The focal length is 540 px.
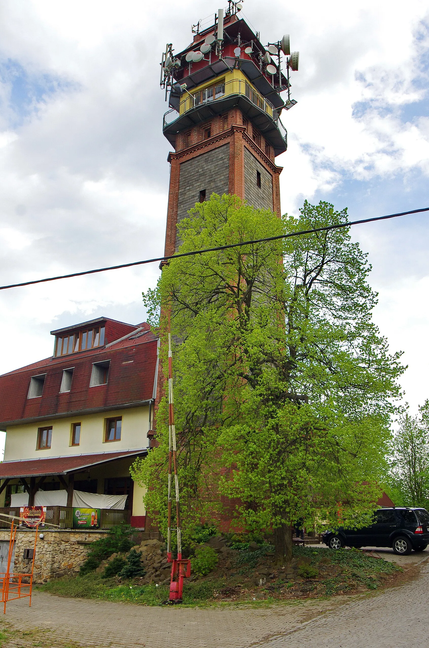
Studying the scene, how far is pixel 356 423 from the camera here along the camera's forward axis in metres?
13.8

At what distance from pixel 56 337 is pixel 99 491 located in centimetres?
1022

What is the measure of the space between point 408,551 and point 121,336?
61.1ft

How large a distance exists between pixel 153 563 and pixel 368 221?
13.7 meters

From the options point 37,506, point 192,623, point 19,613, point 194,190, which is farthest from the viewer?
point 194,190

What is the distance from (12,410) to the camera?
30468mm

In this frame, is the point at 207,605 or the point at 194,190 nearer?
the point at 207,605

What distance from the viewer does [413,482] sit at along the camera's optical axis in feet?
154

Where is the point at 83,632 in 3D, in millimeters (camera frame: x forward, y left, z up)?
(10164, 2493, -5862)

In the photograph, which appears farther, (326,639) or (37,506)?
(37,506)

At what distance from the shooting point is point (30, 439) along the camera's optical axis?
29949mm

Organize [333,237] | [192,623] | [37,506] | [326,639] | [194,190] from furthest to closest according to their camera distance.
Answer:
[194,190] > [37,506] > [333,237] > [192,623] > [326,639]

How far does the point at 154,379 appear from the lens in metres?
24.5

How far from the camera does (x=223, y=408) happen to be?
654 inches

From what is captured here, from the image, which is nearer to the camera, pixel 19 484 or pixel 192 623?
pixel 192 623

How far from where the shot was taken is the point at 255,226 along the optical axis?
52.8 ft

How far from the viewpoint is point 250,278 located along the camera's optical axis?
16.9 meters

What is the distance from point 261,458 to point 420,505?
38.6m

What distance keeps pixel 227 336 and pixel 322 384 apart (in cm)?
319

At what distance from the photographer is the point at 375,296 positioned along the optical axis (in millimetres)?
16201

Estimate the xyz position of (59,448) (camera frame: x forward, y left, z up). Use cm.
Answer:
(2830, 817, -655)

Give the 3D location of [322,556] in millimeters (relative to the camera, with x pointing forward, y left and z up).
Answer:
(15220, -3069, -6602)

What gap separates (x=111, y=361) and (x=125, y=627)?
17.3m
